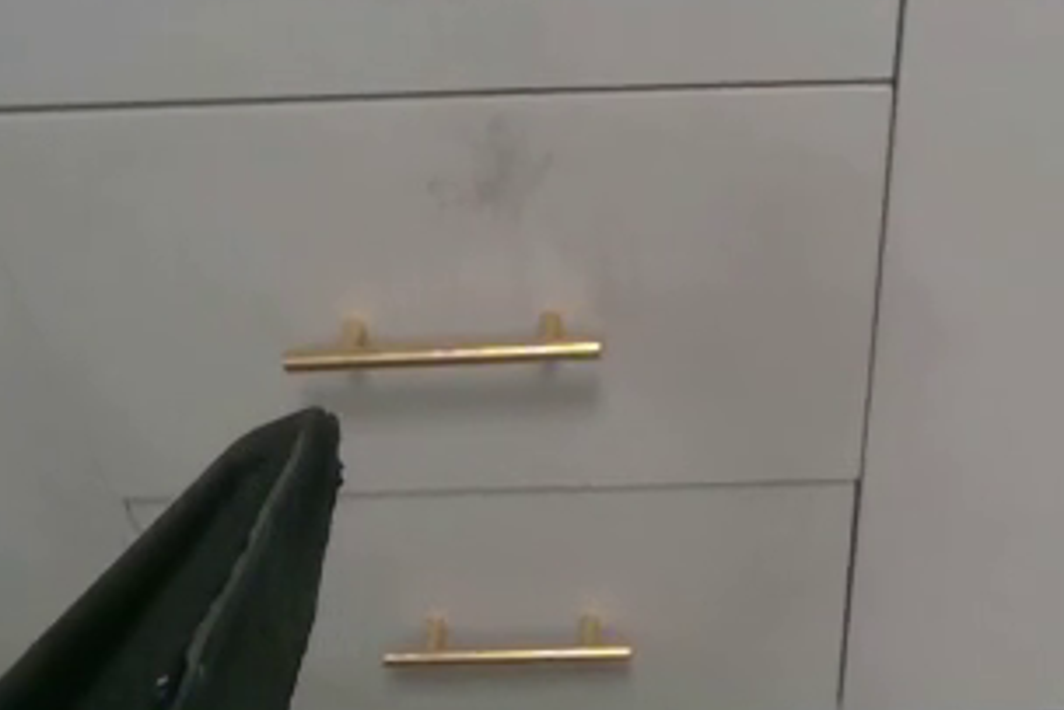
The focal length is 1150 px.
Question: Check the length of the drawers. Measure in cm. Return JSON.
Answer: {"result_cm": 40.8}

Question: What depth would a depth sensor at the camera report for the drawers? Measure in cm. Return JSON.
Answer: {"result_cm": 52.6}

